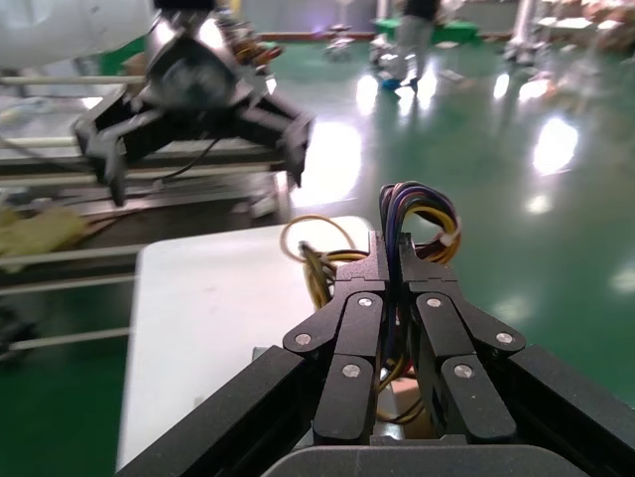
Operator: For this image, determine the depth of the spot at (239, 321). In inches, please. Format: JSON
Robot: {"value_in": 35.1}
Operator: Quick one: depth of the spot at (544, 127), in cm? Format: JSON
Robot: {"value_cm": 368.5}
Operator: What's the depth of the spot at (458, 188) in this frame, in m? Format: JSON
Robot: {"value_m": 2.786}
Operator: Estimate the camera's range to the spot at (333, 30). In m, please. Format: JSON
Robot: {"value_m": 5.426}
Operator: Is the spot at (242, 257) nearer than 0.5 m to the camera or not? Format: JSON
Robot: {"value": false}
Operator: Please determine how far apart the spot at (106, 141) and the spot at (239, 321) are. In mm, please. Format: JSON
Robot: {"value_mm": 650}
